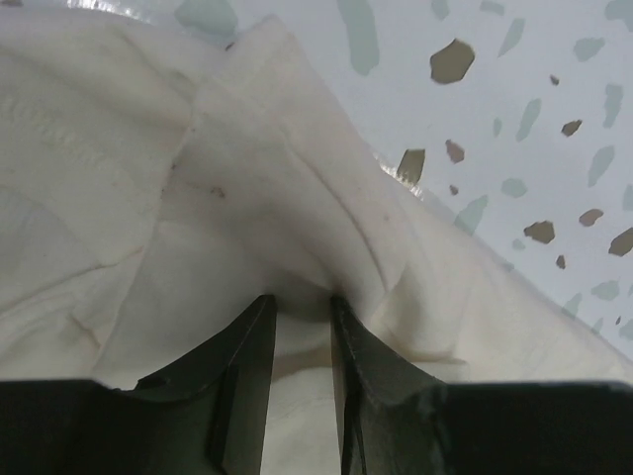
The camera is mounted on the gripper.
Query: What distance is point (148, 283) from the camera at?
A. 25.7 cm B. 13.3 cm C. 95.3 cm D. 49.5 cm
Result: B. 13.3 cm
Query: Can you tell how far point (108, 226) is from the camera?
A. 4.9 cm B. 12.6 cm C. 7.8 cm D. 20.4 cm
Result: B. 12.6 cm
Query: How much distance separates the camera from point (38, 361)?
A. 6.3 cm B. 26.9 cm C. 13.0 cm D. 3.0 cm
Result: C. 13.0 cm
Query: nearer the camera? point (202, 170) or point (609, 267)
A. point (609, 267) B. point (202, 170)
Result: B. point (202, 170)
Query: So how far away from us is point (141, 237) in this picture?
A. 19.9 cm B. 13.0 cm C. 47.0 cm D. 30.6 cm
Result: B. 13.0 cm
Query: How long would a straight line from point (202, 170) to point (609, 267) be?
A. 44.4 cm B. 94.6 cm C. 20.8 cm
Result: C. 20.8 cm
